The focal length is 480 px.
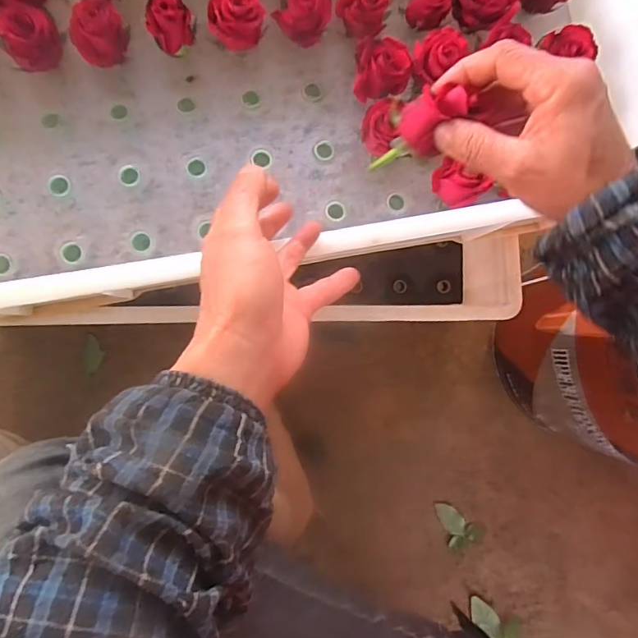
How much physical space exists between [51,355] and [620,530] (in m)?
0.823

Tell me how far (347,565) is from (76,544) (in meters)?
0.548

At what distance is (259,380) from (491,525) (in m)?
0.602

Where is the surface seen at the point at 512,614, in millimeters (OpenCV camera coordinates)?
(269, 409, 676)

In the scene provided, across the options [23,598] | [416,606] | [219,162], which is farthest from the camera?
[416,606]

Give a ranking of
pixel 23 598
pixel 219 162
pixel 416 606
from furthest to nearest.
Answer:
pixel 416 606
pixel 219 162
pixel 23 598

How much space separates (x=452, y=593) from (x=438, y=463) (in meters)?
0.169

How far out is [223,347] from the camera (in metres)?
0.213

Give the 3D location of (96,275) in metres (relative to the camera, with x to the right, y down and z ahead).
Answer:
(-0.179, -0.036, 0.381)

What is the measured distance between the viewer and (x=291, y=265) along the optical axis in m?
0.316

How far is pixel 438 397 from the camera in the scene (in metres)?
0.659

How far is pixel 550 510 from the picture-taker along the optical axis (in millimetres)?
689

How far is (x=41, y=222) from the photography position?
39.3 cm

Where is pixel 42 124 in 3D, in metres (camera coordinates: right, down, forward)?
(-0.235, -0.166, 0.397)

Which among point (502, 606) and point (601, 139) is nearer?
point (601, 139)

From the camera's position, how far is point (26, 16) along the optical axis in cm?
35.7

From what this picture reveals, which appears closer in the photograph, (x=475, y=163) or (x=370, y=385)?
(x=475, y=163)

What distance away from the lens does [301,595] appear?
0.977ft

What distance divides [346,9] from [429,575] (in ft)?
2.229

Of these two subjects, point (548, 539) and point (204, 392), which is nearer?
point (204, 392)

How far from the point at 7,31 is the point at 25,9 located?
22mm

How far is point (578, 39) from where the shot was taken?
1.299 feet

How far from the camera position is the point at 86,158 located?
39.7 centimetres
